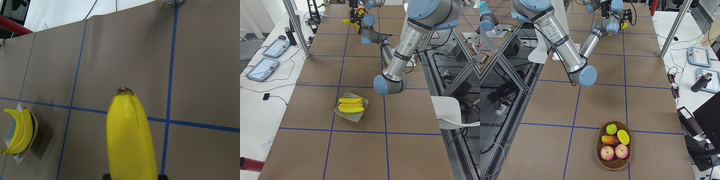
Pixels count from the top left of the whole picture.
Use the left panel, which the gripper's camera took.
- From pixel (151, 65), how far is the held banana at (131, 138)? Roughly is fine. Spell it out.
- forty-four centimetres
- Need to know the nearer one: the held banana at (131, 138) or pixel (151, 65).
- the held banana at (131, 138)
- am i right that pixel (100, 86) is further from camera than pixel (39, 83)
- no
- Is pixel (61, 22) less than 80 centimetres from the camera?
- no
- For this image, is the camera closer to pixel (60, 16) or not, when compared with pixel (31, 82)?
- no
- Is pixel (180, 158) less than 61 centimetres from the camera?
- yes
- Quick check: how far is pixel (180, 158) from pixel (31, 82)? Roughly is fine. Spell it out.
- seventy-nine centimetres
